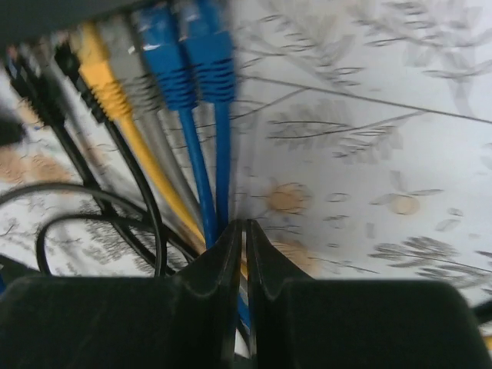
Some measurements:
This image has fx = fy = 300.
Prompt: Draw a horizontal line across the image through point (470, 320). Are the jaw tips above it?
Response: yes

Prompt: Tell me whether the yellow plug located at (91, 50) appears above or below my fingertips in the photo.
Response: above

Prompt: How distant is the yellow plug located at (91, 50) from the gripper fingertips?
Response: 9.7 cm

